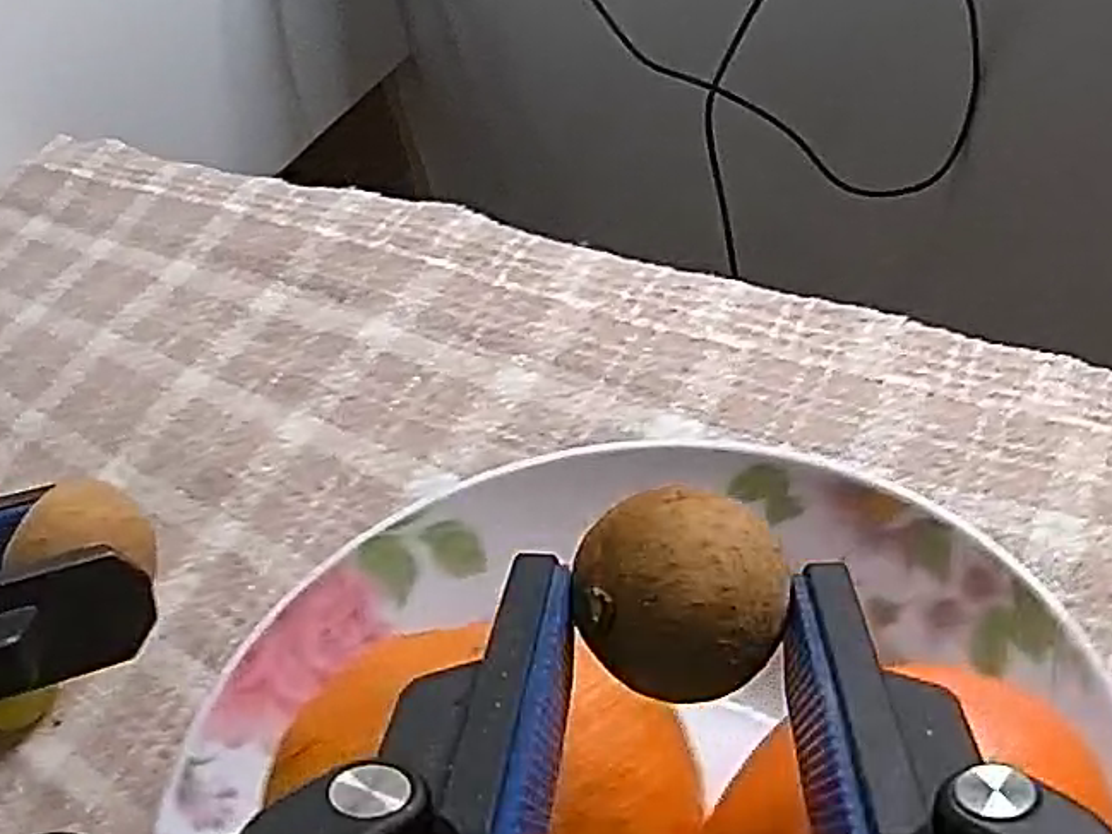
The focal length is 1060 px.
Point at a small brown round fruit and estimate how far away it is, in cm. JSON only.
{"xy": [682, 584], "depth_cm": 10.9}
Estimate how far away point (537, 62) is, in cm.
64.4
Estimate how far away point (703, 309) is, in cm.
29.8
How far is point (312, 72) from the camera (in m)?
0.622
